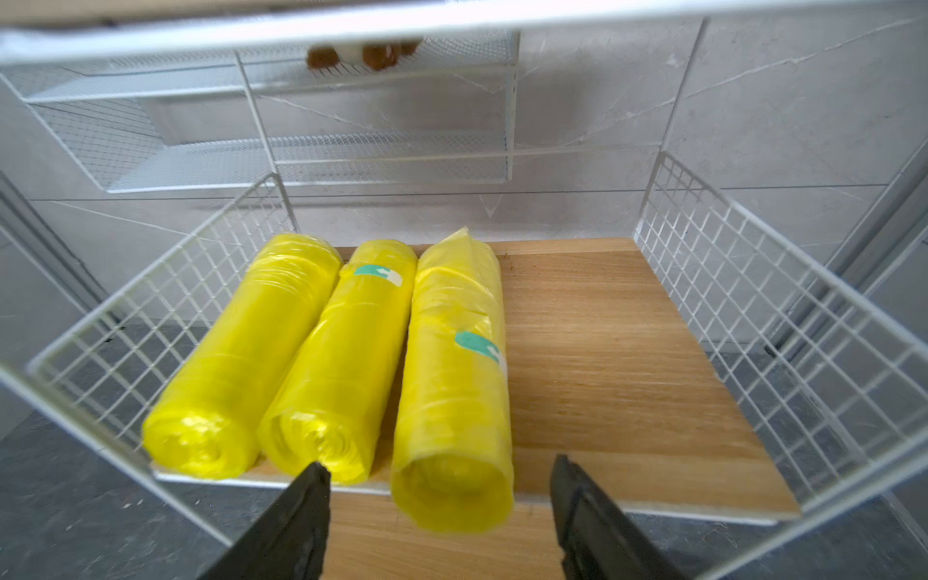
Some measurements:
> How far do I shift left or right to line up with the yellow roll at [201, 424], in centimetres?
The side-to-side move that centers the gripper on the yellow roll at [201, 424] is 9.7 centimetres left.
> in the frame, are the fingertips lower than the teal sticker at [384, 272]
Yes.
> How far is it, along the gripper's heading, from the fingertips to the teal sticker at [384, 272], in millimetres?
The forward offset of the teal sticker at [384, 272] from the gripper's fingertips along the gripper's pointing direction is 112 millimetres.
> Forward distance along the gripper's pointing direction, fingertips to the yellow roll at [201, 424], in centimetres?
The fingertips would draw level with the yellow roll at [201, 424] after a forward move of 2.9 centimetres.
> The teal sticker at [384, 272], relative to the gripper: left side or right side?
In this image, the teal sticker at [384, 272] sits on the gripper's left.
